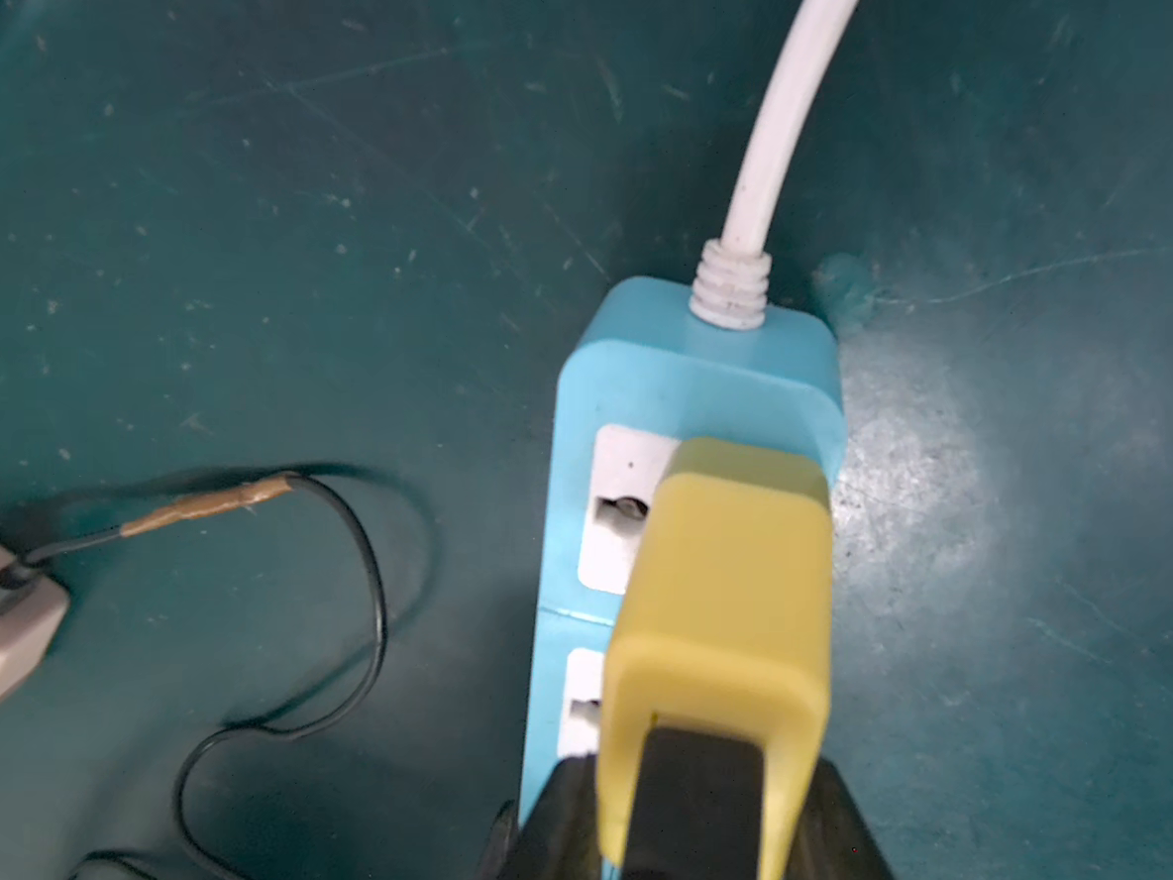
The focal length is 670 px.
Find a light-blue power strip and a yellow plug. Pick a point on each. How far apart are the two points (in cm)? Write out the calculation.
Light-blue power strip: at (661, 378), depth ≈ 10.5 cm
Yellow plug: at (720, 638), depth ≈ 7.7 cm
Difference across the image ≈ 3.1 cm
Depth difference = 10.5 − 7.7 = 2.8 cm
Total distance = √(difference across the image² + depth difference²) = √(3.1² + 2.8²) = 4.2 cm
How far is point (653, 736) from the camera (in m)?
0.073
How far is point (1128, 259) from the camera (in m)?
0.124
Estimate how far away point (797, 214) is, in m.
0.127
